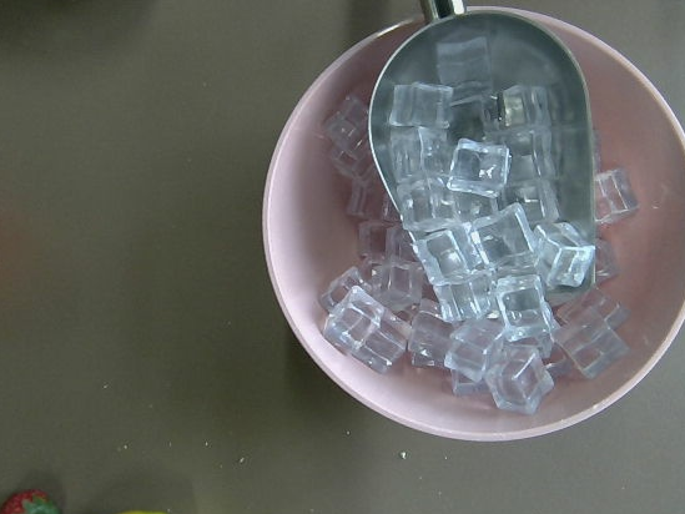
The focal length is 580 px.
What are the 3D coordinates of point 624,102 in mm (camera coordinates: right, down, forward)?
(136, -74, 275)

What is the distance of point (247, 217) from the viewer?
368mm

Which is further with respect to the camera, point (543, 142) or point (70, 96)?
point (70, 96)

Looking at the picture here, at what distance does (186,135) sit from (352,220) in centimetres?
12.6

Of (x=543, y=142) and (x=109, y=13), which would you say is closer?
(x=543, y=142)

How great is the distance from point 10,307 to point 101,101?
14.6 centimetres

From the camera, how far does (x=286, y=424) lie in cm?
35.5

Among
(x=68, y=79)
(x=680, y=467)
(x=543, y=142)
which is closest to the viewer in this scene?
(x=543, y=142)

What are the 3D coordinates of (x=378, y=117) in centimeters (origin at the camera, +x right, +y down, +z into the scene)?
(1.7, -6.6, 27.2)

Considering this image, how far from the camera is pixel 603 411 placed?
0.34 meters

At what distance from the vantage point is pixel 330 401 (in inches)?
13.93

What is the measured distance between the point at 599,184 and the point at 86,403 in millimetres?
329

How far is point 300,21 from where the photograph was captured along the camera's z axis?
0.38 meters

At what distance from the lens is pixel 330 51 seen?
37.3 cm

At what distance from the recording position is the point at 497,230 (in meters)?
0.26

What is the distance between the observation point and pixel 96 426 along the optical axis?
0.36 m

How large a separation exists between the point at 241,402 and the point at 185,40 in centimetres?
23.8

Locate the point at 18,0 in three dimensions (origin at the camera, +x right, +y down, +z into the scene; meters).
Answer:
(-0.222, -0.175, 0.394)

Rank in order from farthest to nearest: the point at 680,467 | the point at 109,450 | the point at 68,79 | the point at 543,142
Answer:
the point at 68,79
the point at 109,450
the point at 680,467
the point at 543,142

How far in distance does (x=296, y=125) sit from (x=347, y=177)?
65 mm

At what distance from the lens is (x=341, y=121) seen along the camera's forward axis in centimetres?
29.8

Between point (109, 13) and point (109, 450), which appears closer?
point (109, 450)

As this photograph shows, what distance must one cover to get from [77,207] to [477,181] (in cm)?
25.9
